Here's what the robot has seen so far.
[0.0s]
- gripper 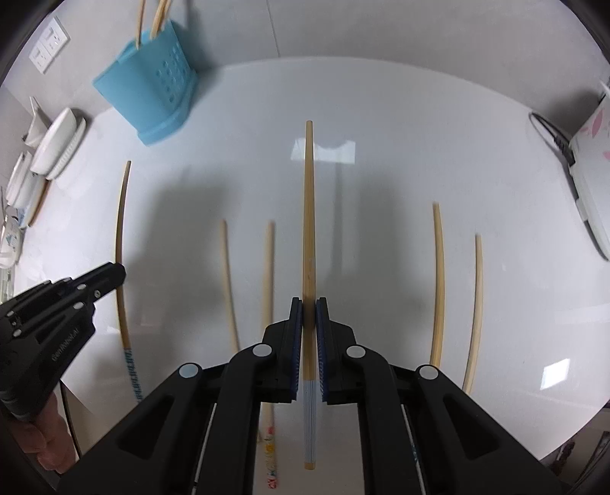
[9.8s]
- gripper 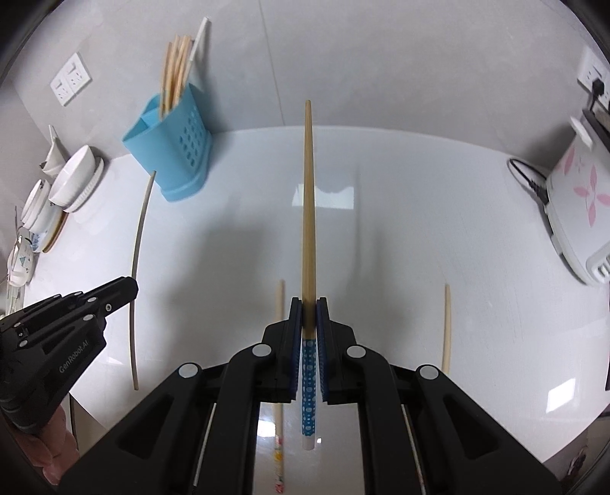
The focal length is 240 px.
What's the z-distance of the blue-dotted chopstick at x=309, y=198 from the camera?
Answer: about 14.1 cm
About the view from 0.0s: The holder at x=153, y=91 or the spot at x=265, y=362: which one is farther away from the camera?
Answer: the holder at x=153, y=91
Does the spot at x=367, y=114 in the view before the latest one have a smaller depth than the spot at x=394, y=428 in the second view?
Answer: nope
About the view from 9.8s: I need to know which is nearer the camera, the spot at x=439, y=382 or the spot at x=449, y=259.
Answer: the spot at x=439, y=382
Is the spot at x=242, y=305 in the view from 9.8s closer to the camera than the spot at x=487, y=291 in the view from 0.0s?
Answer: nope
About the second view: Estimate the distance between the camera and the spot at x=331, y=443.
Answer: about 16.4 cm
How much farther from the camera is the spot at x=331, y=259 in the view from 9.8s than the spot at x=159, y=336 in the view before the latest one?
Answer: 8.0 cm
